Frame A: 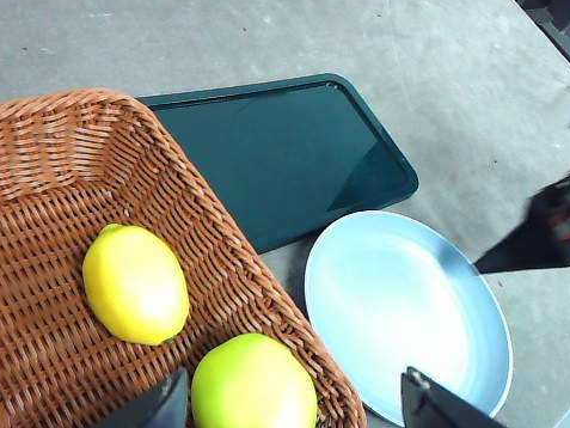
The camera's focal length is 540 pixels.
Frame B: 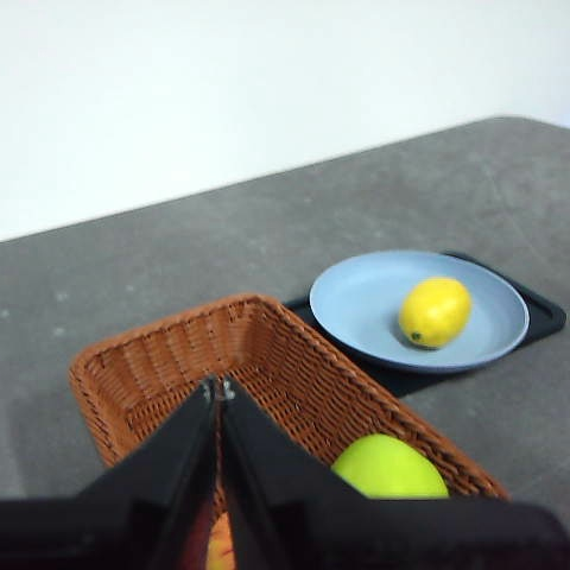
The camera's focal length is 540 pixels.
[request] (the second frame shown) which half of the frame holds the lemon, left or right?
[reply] right
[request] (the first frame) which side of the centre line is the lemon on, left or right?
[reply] left
